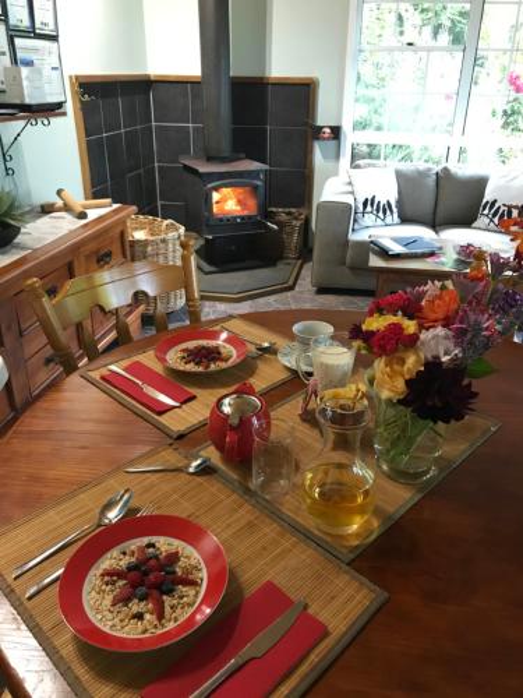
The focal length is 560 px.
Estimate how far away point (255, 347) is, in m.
1.351
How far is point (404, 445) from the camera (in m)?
0.930
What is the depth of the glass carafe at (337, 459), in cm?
88.2
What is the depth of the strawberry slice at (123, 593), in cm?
70.9
